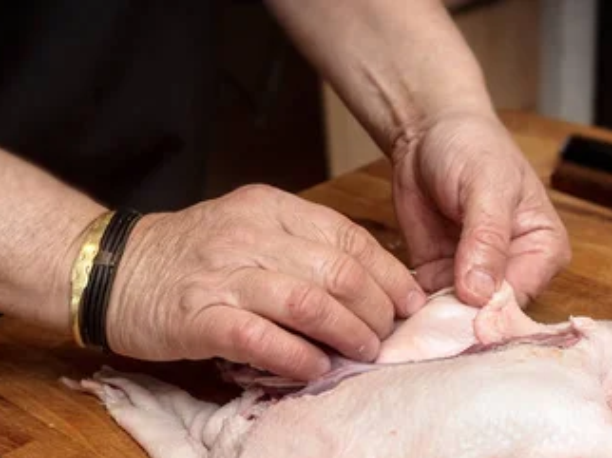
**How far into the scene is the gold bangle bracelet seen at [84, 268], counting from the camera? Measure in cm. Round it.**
84

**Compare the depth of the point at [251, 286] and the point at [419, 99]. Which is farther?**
point at [419, 99]

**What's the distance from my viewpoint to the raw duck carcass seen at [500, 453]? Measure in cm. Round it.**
75

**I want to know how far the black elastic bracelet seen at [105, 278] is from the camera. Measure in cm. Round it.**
84

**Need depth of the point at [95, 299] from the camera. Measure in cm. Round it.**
84

